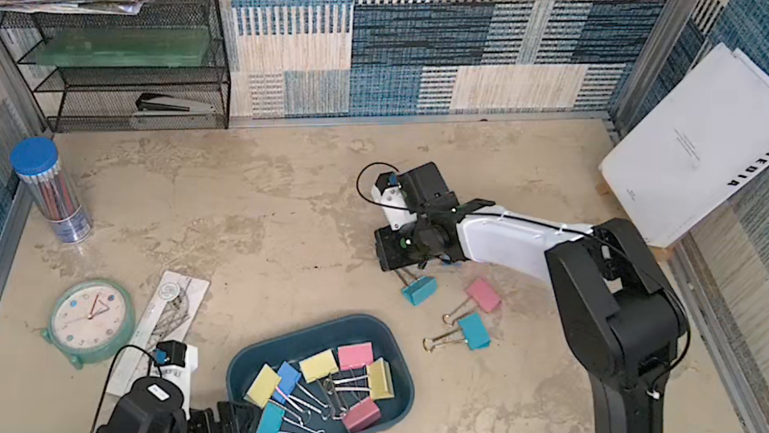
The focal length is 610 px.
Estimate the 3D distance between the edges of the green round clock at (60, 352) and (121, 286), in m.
0.127
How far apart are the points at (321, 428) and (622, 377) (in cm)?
43.0
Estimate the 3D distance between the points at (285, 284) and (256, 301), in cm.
5.6
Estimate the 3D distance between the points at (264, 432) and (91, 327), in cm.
30.9
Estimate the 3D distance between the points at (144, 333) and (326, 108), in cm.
57.0
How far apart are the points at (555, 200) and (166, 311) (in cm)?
72.0
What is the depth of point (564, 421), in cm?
86.1
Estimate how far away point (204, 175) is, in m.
1.151
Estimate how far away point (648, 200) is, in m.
0.987
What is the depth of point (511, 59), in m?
1.170
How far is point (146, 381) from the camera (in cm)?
64.6
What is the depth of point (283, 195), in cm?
111.5
